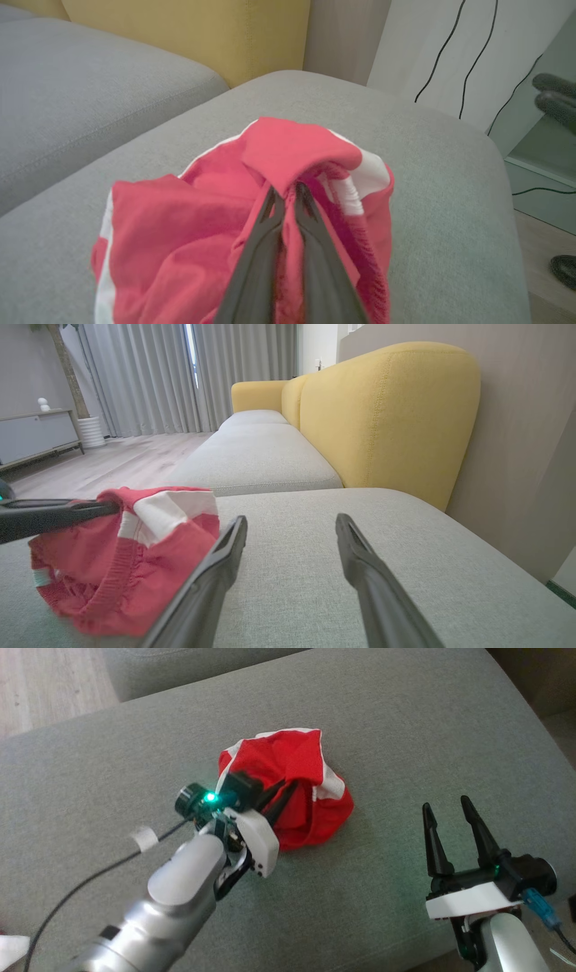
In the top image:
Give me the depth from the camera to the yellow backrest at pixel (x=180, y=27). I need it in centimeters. Approximately 59.3 cm
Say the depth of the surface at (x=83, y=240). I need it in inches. Approximately 7.1 in
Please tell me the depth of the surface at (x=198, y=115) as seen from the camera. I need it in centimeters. Approximately 35.5 cm
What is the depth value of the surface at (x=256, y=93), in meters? Approximately 0.424 m
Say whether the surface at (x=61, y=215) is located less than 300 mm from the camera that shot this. Yep
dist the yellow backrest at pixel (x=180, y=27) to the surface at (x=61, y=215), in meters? Approximately 0.597 m
